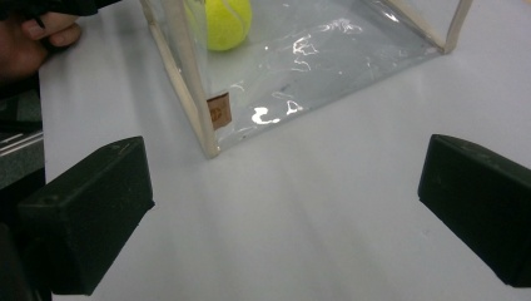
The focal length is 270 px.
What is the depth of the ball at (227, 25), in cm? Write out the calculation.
True size ≈ 4.4 cm
Edges: (207, 25), (251, 25)
Size in pixels = 251 - 207 = 44 px
Depth = focal length * true size / size in pixels = 270 * 4.4 / 44 = 27.0 cm
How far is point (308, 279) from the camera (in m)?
0.179
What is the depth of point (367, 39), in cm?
27.9
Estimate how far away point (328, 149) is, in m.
0.223
